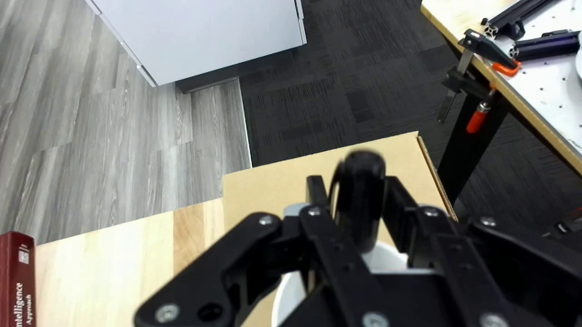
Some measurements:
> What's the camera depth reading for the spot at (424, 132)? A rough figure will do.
5 feet.
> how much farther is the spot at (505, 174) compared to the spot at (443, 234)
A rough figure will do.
4 feet.
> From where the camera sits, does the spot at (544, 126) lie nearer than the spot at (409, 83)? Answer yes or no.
Yes.
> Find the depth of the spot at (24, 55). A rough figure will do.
7 feet.
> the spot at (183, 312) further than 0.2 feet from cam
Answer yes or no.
Yes.
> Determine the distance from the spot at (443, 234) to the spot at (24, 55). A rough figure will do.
10 feet.
